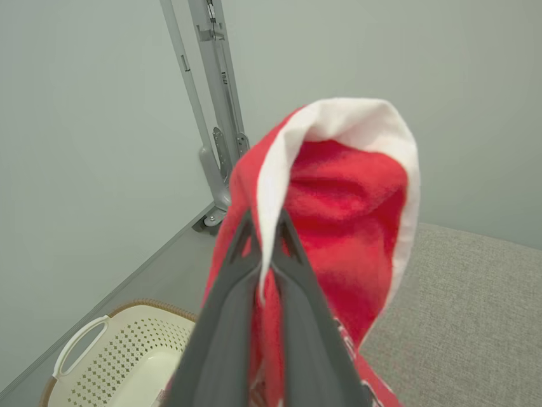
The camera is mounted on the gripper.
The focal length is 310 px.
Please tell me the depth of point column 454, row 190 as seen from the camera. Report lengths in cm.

60.1 cm

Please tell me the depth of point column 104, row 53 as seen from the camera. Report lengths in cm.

55.4 cm

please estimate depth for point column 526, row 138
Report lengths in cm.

48.5 cm

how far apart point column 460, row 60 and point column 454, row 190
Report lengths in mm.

239 mm

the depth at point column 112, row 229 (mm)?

659 mm

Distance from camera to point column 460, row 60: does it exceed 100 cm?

no

